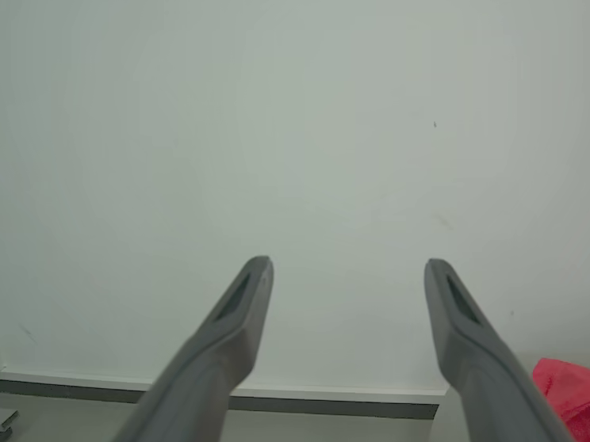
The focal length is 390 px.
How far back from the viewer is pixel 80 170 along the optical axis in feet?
2.50

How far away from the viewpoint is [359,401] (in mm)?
761

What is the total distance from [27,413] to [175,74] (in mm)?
822

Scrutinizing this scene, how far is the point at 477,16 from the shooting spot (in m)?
0.53

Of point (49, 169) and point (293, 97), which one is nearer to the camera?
point (293, 97)

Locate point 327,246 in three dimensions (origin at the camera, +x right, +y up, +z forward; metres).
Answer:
(0.057, -0.046, 0.692)

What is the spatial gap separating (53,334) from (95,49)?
60.5cm

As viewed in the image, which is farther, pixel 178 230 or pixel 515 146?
pixel 178 230

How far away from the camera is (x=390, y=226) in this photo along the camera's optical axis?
2.144ft

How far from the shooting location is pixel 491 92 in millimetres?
552

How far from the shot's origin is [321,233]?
687 mm

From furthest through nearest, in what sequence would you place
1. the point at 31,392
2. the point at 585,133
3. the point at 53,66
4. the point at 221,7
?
1. the point at 31,392
2. the point at 53,66
3. the point at 221,7
4. the point at 585,133

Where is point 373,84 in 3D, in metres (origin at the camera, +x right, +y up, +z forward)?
(0.118, 0.208, 0.593)

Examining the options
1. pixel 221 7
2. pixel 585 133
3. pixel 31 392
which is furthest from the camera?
pixel 31 392

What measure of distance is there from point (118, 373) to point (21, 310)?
0.24 m

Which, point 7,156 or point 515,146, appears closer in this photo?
point 515,146

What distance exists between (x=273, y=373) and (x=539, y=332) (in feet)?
1.74

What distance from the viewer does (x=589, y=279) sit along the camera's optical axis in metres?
0.59

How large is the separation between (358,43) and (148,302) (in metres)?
0.62

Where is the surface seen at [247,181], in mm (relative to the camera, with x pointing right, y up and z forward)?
(-80, 66, 691)

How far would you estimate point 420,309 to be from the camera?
2.253ft

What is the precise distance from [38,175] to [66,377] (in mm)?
467

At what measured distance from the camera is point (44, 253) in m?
0.84
